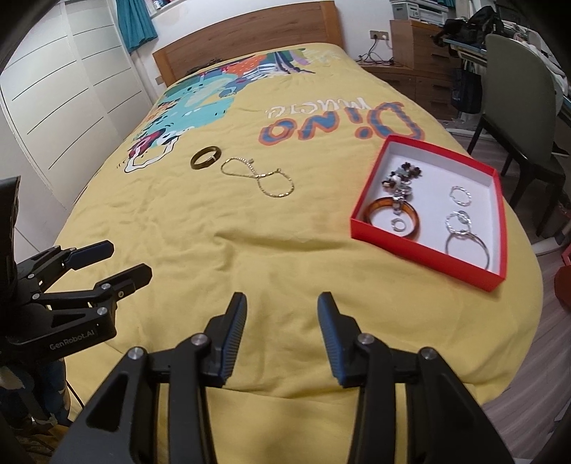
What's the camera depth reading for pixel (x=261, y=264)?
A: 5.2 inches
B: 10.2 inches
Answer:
B: 10.2 inches
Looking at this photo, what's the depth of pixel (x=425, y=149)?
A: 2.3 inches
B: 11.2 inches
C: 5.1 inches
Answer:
B: 11.2 inches
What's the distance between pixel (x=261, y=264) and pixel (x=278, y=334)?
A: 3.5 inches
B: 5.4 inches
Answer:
A: 3.5 inches
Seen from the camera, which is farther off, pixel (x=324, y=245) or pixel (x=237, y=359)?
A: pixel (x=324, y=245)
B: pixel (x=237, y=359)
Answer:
A: pixel (x=324, y=245)
